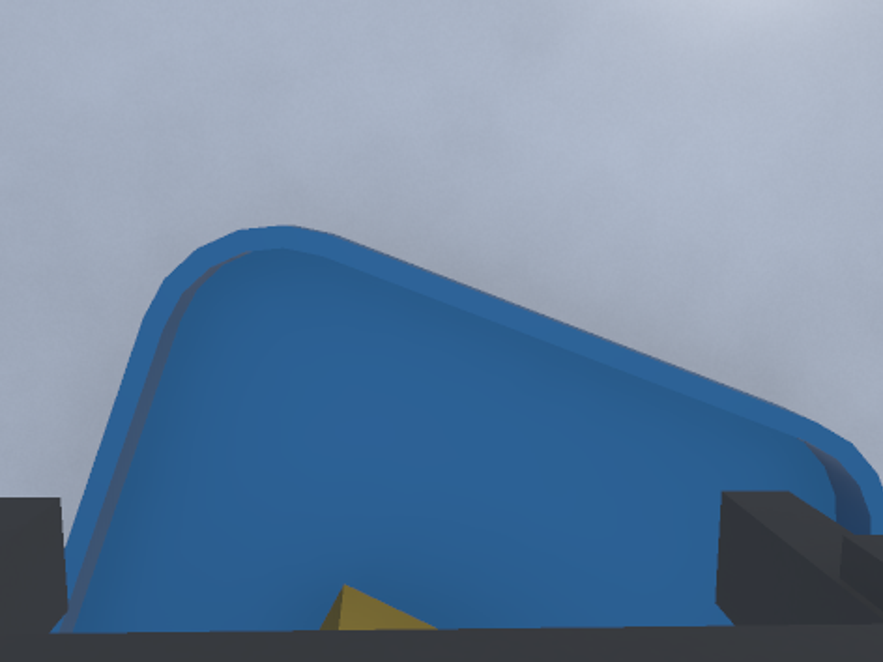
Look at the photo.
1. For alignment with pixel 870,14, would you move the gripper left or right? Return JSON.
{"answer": "right"}
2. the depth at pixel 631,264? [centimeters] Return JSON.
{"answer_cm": 17.9}
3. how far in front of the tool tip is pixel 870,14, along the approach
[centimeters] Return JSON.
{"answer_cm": 6.8}
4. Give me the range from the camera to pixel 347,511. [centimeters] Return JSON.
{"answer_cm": 18.4}
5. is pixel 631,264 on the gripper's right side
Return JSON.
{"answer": true}
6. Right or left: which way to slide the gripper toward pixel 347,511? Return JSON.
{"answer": "left"}
